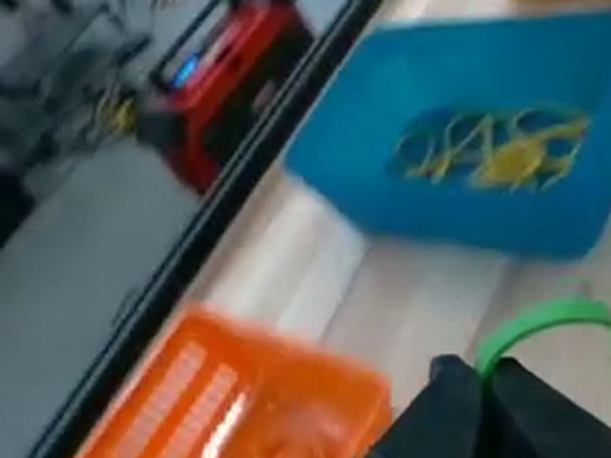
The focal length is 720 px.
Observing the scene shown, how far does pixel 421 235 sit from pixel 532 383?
0.327m

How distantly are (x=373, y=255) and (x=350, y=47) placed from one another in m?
0.235

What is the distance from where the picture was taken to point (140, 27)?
332.7 centimetres

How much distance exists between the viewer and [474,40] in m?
0.432

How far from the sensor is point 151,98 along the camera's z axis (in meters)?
1.839

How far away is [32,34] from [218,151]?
2.176 m

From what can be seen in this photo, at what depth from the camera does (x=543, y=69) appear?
0.416 metres

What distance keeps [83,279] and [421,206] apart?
6.682 feet

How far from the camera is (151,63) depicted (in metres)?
3.034

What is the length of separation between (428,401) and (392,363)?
0.302 meters

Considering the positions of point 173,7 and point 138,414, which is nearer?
point 138,414

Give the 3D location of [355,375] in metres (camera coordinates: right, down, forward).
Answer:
(0.023, 0.066, 0.320)

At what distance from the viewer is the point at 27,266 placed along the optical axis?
2512mm

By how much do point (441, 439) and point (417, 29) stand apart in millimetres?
410

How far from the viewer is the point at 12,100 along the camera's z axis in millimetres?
3248

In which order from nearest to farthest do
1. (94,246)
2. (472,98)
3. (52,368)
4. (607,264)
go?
(607,264) → (472,98) → (52,368) → (94,246)

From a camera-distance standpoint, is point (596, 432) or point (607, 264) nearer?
point (596, 432)

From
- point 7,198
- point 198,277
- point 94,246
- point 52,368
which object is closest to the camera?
point 198,277

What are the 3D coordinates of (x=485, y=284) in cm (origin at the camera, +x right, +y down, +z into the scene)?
(9.9, 3.0, 38.2)

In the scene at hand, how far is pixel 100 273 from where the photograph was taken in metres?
2.256

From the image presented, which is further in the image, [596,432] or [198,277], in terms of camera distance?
[198,277]

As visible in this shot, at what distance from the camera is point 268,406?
40.3 cm

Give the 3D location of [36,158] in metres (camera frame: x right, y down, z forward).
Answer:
(-1.036, -0.273, 3.021)
